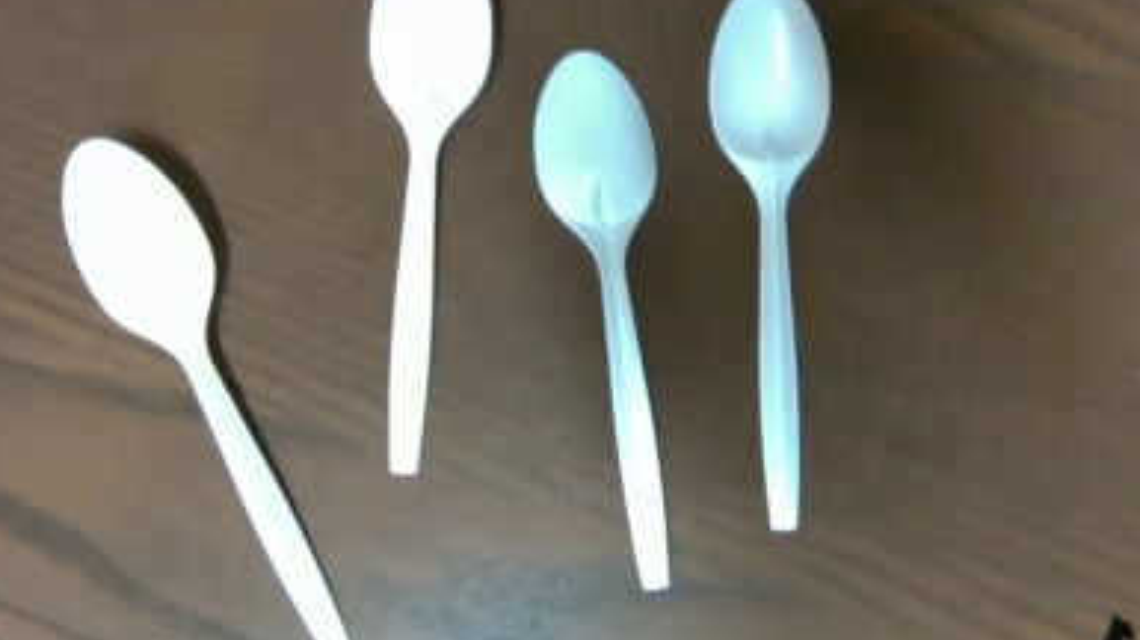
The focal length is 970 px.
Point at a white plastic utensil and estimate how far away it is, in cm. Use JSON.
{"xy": [593, 140], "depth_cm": 29.7}
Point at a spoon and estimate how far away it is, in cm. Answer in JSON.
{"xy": [137, 241], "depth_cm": 28.5}
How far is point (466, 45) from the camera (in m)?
0.296
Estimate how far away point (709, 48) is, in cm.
30.5
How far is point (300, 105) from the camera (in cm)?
30.0
